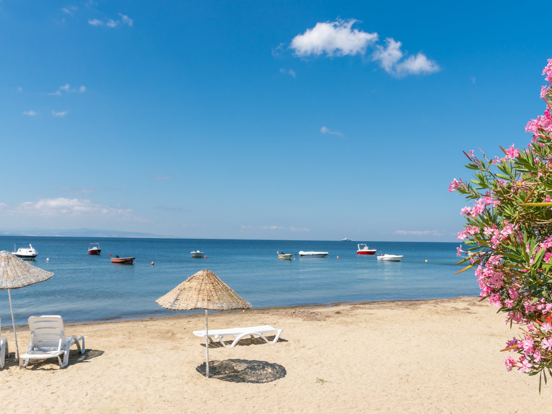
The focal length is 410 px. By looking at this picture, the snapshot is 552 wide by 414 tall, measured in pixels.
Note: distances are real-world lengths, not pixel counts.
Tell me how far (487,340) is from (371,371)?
15.5ft

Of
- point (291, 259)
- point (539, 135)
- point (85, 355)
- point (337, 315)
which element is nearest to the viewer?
point (539, 135)

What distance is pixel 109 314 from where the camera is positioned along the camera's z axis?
18.9m

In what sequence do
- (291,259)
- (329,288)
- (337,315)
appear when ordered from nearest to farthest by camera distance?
1. (337,315)
2. (329,288)
3. (291,259)

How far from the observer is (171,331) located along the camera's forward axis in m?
13.1

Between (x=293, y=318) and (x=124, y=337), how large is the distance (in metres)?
6.22

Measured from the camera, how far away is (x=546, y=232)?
262 centimetres

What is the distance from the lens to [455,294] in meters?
26.3

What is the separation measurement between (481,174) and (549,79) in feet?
2.52

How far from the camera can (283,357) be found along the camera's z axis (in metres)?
9.59

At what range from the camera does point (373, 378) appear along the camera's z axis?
8.11 meters

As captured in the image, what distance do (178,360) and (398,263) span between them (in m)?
55.6

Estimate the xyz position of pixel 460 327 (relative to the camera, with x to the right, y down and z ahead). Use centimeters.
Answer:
(603, 392, 1335)

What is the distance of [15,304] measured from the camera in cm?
2184

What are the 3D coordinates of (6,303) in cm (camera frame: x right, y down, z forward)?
(-1394, 501, 2147)

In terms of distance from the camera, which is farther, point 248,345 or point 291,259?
point 291,259

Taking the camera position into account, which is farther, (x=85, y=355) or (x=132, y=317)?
(x=132, y=317)

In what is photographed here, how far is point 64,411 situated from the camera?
6.47 metres

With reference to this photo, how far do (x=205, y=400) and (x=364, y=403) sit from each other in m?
2.66

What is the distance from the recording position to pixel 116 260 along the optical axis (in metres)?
52.1

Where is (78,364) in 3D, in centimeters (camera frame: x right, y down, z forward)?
(-425, 339, 892)

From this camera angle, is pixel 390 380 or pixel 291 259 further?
pixel 291 259

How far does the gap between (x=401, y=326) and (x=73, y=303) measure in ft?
55.7
